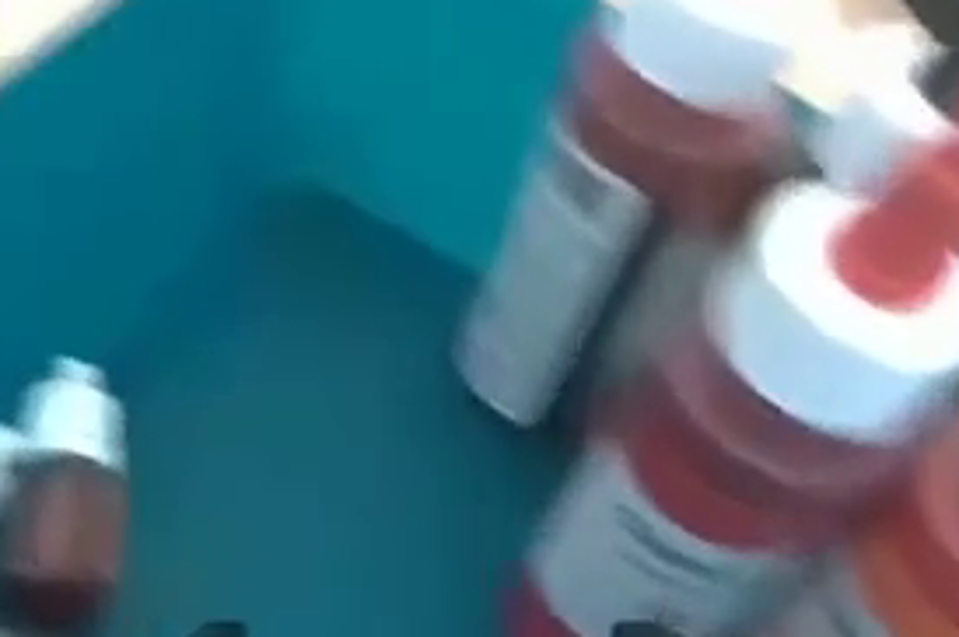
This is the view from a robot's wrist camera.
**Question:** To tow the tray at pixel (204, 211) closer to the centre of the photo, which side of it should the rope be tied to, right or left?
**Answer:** right

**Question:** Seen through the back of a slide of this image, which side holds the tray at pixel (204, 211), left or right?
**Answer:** right

